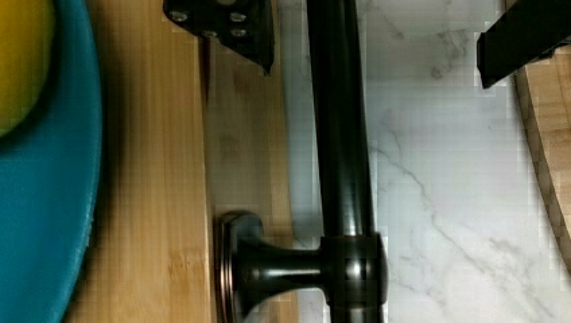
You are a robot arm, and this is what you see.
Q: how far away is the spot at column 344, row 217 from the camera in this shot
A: 16.7 cm
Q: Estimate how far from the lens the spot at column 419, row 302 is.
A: 24.4 cm
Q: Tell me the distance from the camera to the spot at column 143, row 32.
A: 14.7 cm
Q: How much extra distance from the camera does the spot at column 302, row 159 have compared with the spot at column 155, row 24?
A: 11.7 cm
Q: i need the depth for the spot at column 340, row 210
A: 16.8 cm
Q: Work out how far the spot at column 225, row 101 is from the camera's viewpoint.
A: 18.4 cm
